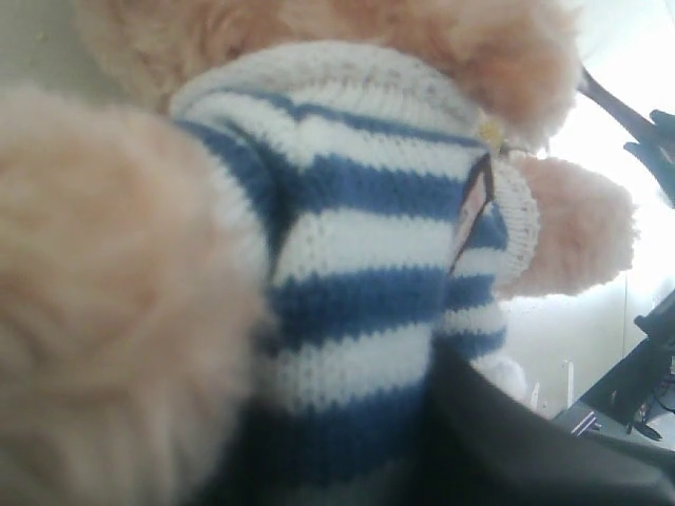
Relative to the camera, pixel <625, 395> sits at a depth of 1.172 m.
Seen from the camera, of pixel <567, 362> and pixel <627, 308> the further one is pixel <627, 308>.
Along the optical axis, pixel <627, 344> is offset behind pixel <52, 85> by 0.670 m.
The picture puts pixel <616, 350> at a depth of 0.782 m.
The distance between the lens and pixel <563, 363> is 0.585 m.
